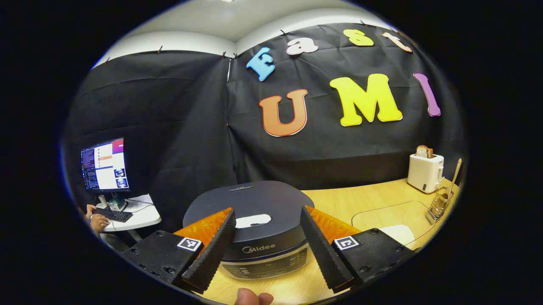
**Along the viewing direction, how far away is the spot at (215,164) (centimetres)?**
82.6 cm

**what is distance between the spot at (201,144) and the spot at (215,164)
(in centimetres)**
18.1 cm

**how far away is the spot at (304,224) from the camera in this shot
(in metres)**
0.120 m

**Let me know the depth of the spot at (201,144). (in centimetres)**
79.6 cm

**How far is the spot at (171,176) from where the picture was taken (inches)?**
27.5 in

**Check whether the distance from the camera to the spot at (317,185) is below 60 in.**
yes

